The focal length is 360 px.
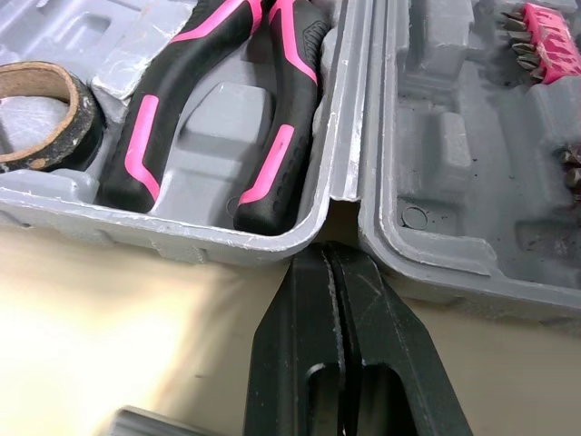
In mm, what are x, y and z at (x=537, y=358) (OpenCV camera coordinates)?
(63, 36, 90)

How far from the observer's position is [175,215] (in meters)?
0.096

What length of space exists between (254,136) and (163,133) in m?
0.025

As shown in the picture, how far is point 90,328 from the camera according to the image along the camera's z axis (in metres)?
0.087

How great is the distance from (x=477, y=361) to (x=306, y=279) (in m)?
0.051

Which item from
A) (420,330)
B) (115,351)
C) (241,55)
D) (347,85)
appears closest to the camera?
(420,330)

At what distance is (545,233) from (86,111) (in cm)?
13.4

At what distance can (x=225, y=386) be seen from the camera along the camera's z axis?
83 mm

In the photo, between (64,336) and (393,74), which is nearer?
(64,336)

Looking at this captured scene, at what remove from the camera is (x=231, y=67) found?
12.4 centimetres

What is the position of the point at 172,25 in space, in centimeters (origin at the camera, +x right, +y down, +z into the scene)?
(-4.1, -6.6, 12.1)

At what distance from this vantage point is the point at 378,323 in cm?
6.2

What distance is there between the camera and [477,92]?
128 millimetres

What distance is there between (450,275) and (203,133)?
75 mm

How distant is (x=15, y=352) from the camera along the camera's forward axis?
8.3 cm

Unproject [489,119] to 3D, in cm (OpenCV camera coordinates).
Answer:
(6.8, -3.4, 12.1)

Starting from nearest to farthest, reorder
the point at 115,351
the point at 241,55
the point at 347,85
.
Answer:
1. the point at 115,351
2. the point at 347,85
3. the point at 241,55

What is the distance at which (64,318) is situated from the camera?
8.8 cm

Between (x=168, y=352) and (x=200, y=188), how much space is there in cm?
4.3

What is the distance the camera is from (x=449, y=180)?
10.3cm

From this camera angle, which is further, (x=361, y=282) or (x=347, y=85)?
(x=347, y=85)

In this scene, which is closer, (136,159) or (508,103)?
(136,159)

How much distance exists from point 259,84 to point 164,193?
0.050 meters
